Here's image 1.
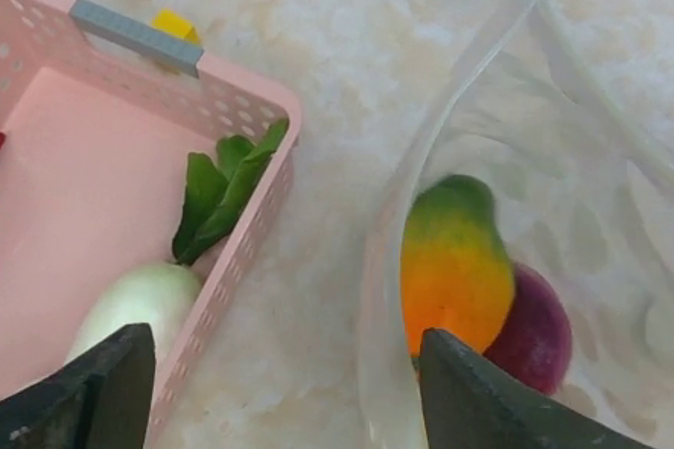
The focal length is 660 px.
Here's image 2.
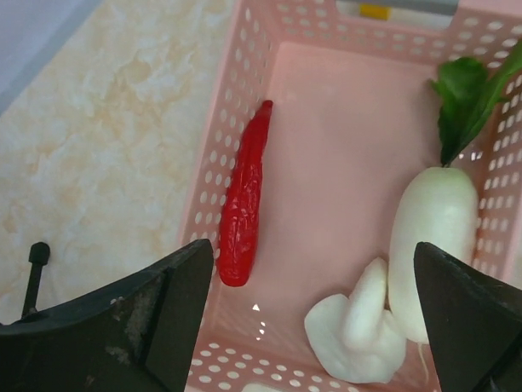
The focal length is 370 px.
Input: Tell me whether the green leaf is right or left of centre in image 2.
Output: right
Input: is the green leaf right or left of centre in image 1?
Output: left
